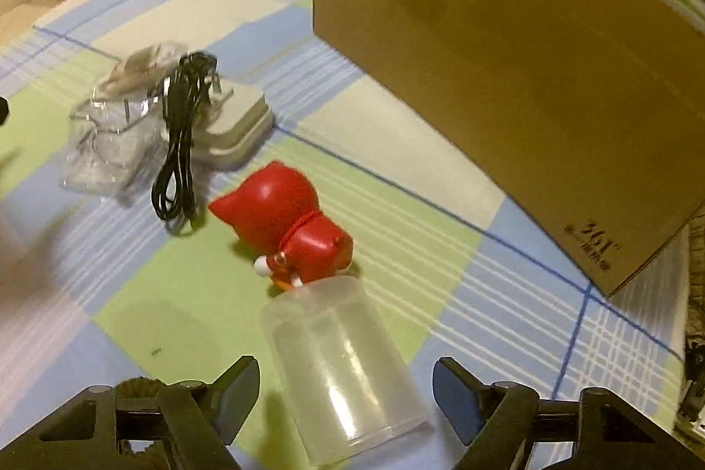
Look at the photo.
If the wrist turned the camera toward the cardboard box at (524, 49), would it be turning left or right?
right
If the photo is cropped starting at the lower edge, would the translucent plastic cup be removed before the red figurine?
yes
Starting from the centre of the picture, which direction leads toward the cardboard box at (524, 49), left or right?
right
